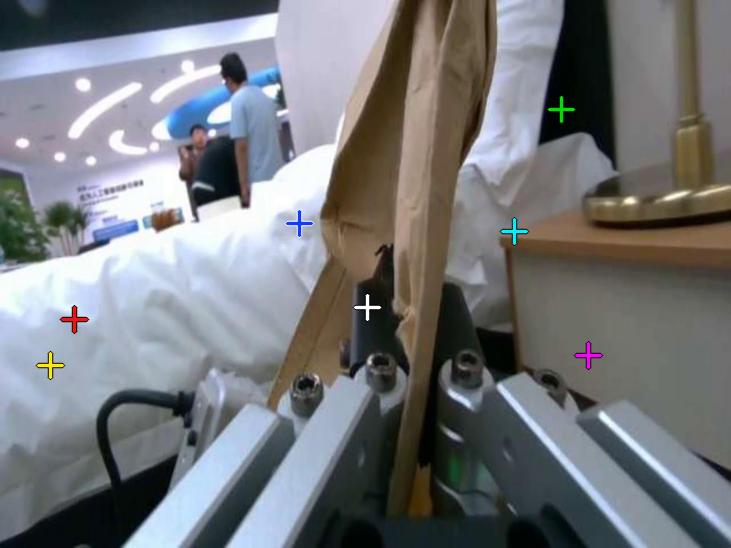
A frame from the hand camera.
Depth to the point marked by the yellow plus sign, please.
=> around 42.5 cm
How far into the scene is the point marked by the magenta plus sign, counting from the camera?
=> around 45.7 cm
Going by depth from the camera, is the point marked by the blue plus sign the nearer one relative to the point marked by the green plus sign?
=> yep
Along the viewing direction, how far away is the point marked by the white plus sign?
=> around 12.0 cm
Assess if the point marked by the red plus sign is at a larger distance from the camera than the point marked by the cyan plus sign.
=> nope
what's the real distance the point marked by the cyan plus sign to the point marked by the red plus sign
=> around 59.8 cm
